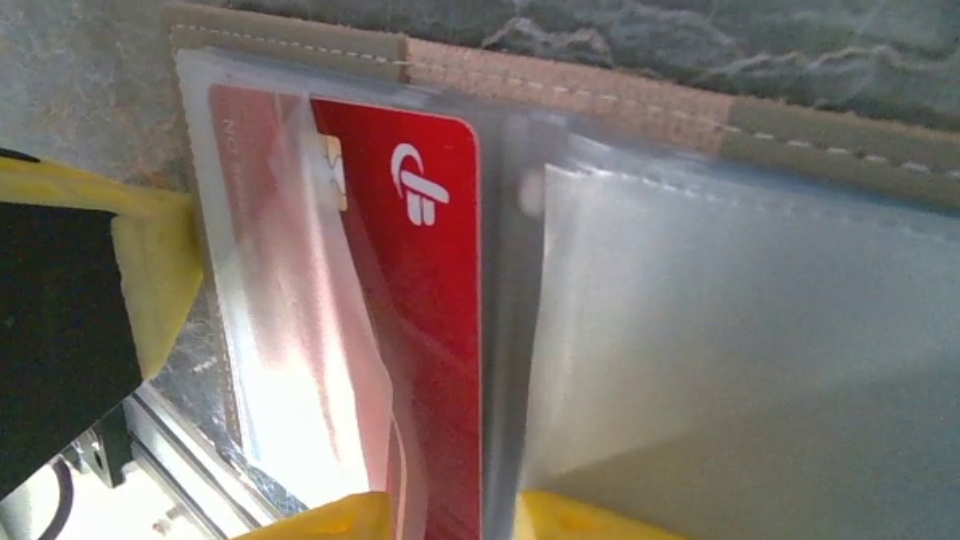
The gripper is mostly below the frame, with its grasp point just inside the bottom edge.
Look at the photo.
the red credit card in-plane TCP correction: 0.6 cm left / 4.2 cm up
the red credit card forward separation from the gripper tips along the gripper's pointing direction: 1.3 cm
